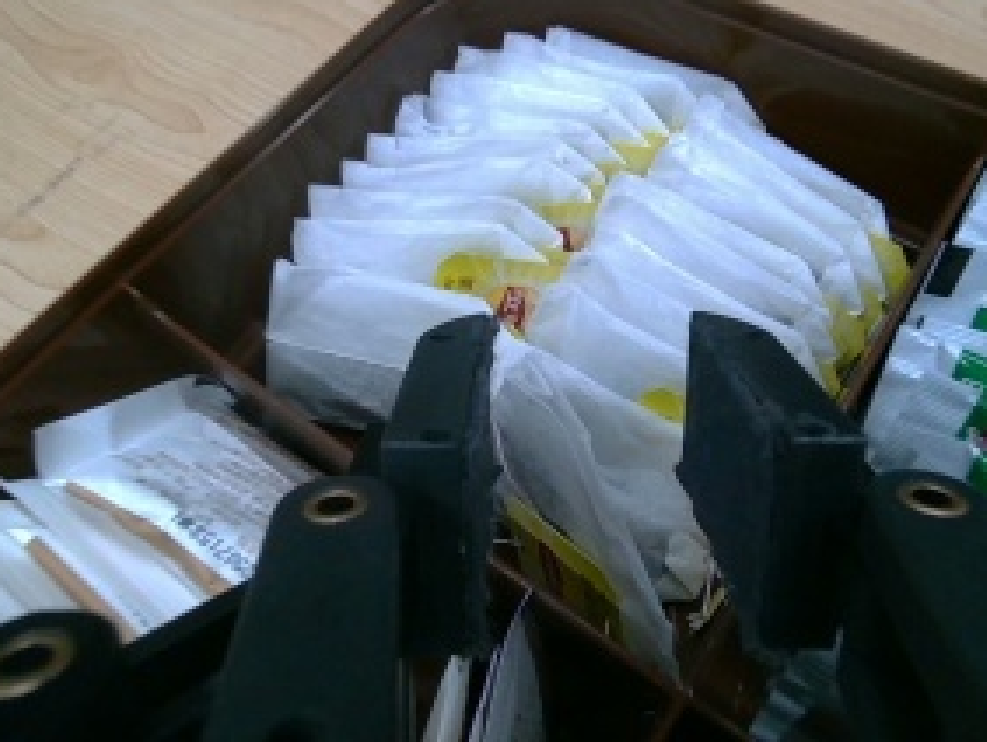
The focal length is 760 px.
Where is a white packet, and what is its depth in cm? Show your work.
Location: (334, 355)
Edges: (354, 423), (385, 276)
Apparent size = √((385 − 354)² + (423 − 276)²) = 150 px
Real size ≈ 3.6 cm
Depth = focal length × real size ÷ apparent size = 760 × 3.6 ÷ 150 = 18.2 cm
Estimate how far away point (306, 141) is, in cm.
17.1
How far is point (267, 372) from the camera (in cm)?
17.9
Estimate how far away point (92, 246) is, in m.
0.232
